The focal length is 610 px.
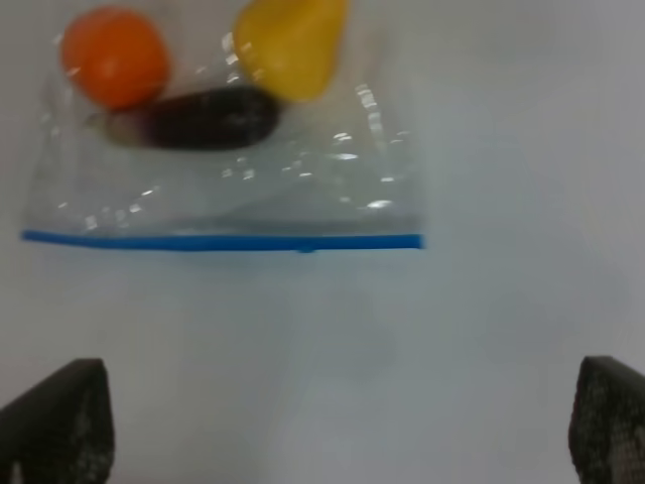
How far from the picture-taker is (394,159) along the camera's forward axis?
44.8 cm

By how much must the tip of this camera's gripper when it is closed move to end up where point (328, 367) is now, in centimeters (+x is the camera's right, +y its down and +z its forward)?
(0.0, 5.6, 30.3)

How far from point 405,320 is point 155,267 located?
0.652 feet

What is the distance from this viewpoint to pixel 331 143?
1.516 feet

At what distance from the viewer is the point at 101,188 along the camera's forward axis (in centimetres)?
50.0

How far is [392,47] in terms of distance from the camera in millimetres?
469

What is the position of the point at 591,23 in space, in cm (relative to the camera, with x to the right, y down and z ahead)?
(18.8, -15.5, 43.8)

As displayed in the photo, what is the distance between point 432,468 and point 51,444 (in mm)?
337

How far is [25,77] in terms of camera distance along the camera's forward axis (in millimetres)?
525

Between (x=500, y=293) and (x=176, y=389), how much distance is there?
238mm

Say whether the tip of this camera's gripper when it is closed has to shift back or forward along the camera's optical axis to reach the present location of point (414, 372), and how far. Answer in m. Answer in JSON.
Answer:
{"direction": "forward", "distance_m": 0.288}

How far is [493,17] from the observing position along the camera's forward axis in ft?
1.50

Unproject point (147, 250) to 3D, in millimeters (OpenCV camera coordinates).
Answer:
(-139, 6, 484)

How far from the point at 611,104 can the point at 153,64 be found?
327 mm

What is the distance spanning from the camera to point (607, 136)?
0.41 meters

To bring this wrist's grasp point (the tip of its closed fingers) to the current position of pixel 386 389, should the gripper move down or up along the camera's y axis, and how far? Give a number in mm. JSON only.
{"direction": "down", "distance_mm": 68}

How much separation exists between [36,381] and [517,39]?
445mm

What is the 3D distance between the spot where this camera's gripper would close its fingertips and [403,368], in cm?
29.9

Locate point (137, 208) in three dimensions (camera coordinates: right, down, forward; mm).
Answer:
(-149, -28, 490)

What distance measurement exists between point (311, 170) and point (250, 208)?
2.16 inches

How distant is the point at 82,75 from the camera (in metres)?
0.45

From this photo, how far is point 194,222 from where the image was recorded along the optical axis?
47.5 centimetres
